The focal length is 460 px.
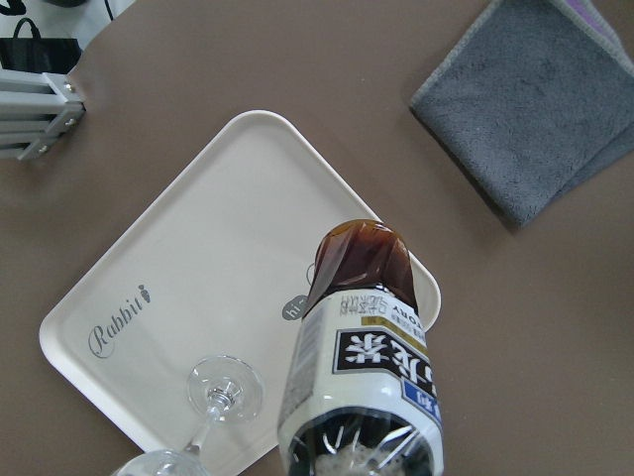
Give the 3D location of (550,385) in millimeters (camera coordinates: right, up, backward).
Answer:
(190, -122, -375)

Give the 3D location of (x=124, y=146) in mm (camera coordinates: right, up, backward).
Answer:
(-156, 72, -368)

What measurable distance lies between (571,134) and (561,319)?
14.4cm

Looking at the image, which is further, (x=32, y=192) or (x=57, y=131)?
(x=32, y=192)

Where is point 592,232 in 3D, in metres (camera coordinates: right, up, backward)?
(0.205, 0.003, -0.342)

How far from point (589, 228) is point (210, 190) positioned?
292mm

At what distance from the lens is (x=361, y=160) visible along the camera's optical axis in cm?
34.9

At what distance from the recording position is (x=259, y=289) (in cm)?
38.4

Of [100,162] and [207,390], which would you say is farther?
[207,390]

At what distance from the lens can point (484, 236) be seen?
1.154 ft

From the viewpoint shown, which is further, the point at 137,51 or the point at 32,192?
the point at 32,192

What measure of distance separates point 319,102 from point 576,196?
202mm

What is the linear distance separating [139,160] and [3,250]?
157 mm

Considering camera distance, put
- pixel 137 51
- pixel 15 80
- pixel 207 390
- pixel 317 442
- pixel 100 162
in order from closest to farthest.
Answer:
pixel 317 442, pixel 15 80, pixel 137 51, pixel 100 162, pixel 207 390

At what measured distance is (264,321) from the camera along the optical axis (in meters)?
0.390

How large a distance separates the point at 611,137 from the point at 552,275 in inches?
4.23

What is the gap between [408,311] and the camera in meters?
0.195

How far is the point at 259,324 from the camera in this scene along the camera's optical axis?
1.285 feet

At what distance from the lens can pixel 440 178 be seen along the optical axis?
34.5cm

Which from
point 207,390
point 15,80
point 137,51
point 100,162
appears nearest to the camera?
point 15,80

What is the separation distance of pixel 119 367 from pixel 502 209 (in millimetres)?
358

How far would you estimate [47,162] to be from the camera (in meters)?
0.379

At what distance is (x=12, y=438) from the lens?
17.97 inches
